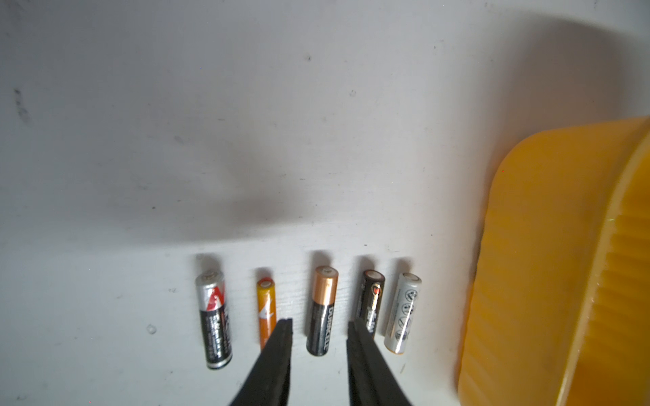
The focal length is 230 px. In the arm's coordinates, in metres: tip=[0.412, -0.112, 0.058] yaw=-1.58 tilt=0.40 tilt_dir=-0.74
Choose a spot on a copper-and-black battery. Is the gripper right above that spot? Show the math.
Copper-and-black battery: pixel (324, 306)
Where the gripper would land: (302, 276)
Gap right in the image ≈ 0.009 m
Gap up in the image ≈ -0.012 m
Image right, in the arm's axes = (cos(yaw), sin(yaw)) = (cos(-1.58), sin(-1.58)) = (-0.009, -1.000)
Image up, in the arm's axes = (-sin(yaw), cos(yaw)) = (1.000, -0.009)
Move = gap right × image right + gap up × image up = 0.009 × (-0.009, -1.000) + (-0.012) × (1.000, -0.009) = (-0.012, -0.009) m
Goal = tip + move = (0.412, -0.112) + (-0.012, -0.009) = (0.400, -0.121) m
Length of the move = √((-0.012)² + (-0.009)²) = 0.015 m
Lined up (within 0.02 m)? 0.015 < 0.02, so yes
